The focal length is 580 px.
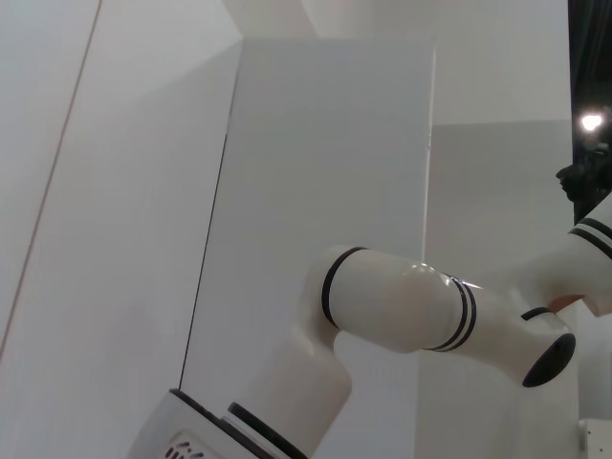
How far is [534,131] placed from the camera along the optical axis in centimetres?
207.2

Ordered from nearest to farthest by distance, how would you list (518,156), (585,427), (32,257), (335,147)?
1. (32,257)
2. (335,147)
3. (585,427)
4. (518,156)

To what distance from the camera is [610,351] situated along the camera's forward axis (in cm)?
250.9

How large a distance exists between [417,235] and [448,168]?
1206 millimetres

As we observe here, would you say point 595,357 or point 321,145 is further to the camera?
point 595,357

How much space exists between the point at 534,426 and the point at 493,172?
85.6cm

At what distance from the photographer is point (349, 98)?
1151 millimetres

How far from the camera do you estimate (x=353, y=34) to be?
2.235m

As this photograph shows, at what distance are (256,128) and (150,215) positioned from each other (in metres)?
0.334

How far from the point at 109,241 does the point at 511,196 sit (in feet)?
5.139

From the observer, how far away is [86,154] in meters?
0.788

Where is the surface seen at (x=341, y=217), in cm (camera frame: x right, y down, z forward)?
(7.8, -2.7, 106.9)

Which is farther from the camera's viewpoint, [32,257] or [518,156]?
[518,156]

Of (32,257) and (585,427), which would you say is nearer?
(32,257)

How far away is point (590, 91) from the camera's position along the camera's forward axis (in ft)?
15.360

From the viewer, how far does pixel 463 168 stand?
2.137 m

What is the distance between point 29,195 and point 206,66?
1.649 feet

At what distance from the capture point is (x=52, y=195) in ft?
2.387

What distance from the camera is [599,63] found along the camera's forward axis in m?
4.418

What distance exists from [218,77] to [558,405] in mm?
1382

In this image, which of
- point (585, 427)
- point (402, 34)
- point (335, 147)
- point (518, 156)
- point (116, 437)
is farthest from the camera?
point (402, 34)

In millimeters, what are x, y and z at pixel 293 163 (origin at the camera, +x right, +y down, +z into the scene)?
(-13, -134, 1127)

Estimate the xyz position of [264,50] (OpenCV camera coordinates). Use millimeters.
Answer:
(-74, -382, 1226)
